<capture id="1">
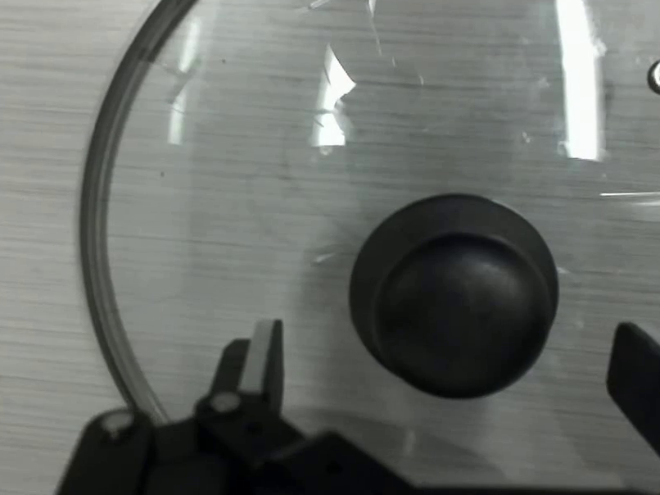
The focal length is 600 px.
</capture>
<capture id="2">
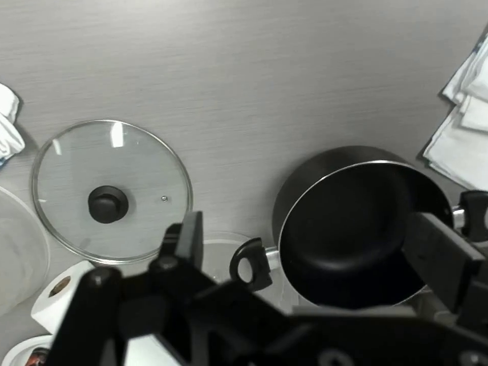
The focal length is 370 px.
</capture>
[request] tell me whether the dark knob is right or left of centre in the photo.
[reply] left
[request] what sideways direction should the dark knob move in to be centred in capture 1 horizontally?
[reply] left
